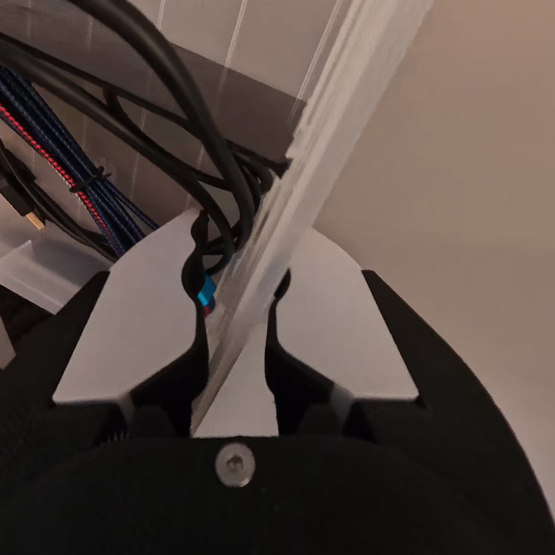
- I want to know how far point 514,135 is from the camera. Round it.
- 13 cm
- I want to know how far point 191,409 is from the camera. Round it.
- 13 cm
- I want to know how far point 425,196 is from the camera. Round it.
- 15 cm
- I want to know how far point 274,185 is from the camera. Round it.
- 11 cm
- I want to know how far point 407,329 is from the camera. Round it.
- 8 cm
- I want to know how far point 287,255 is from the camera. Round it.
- 9 cm
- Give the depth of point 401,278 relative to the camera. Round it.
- 18 cm
